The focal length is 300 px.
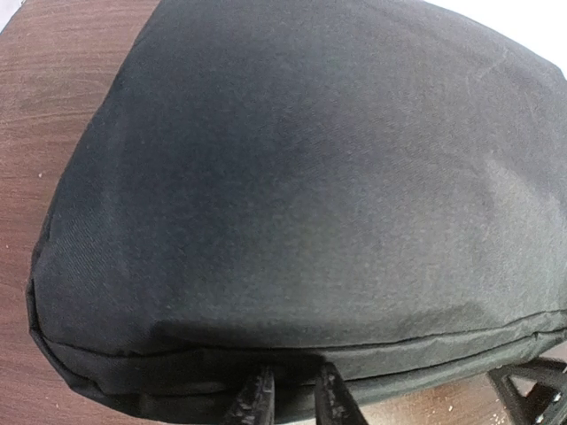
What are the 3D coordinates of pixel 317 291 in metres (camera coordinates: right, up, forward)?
(0.009, -0.022, 0.094)

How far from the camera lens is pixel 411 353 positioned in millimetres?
103

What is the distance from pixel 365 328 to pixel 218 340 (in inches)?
1.92

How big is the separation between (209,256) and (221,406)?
0.173 ft

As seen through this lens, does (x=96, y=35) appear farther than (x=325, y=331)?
Yes

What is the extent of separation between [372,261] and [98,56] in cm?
31.2

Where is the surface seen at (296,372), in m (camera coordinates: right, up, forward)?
(0.002, -0.051, 0.092)

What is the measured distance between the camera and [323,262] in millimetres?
98

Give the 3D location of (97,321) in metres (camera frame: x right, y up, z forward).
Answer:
(-0.061, -0.032, 0.077)

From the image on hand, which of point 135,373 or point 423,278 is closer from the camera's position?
point 135,373

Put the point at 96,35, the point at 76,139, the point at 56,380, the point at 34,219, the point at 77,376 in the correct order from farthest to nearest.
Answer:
the point at 96,35 > the point at 76,139 > the point at 34,219 > the point at 56,380 > the point at 77,376

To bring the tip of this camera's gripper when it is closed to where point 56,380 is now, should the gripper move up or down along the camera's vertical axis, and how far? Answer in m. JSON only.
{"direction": "down", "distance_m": 0.057}

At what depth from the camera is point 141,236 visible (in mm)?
88

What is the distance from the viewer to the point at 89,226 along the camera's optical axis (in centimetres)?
8.6

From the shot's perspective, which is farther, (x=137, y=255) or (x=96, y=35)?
(x=96, y=35)

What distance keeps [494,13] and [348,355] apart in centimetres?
63.6

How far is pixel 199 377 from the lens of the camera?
0.279 ft

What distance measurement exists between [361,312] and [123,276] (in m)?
0.079

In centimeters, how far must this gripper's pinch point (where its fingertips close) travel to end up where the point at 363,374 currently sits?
2.9

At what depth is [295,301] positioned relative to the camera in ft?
0.298

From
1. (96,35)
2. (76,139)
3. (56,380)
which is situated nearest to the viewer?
(56,380)

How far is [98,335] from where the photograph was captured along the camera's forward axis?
0.251 feet

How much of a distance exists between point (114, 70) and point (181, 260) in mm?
250

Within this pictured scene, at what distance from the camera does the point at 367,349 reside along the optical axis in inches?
3.80

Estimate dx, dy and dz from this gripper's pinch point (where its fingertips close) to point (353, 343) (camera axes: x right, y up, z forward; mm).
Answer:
(20, 11, 2)

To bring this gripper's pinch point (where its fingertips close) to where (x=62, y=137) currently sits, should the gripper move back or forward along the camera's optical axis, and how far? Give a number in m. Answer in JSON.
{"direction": "forward", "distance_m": 0.100}

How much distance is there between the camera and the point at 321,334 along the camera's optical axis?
0.301ft
